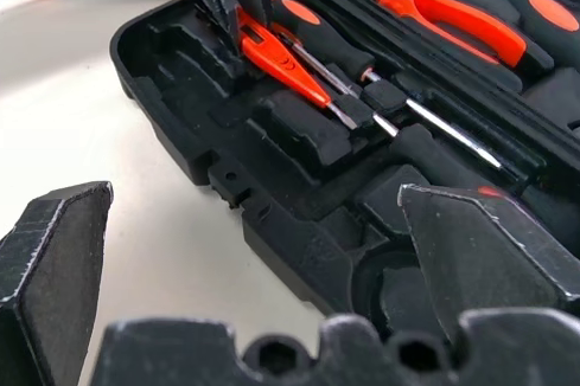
Prompt: From this photo, how wide is the orange screwdriver handle at pixel <263, 49>? Roughly is fine.
Response: 17 mm

Prompt: How far off is the orange screwdriver handle at pixel <263, 49> from whoever took this picture?
1) 258 mm
2) 414 mm
Response: 1

Prompt: what is distance between the case at pixel <314, 185> and the orange screwdriver handle at pixel <263, 49>
1) 54 mm
2) 83 mm
3) 35 mm
4) 126 mm
Response: 2

Prompt: How far away does the case at pixel <314, 185> sit from the point where this was shot?
1) 111 mm
2) 233 mm
Response: 2

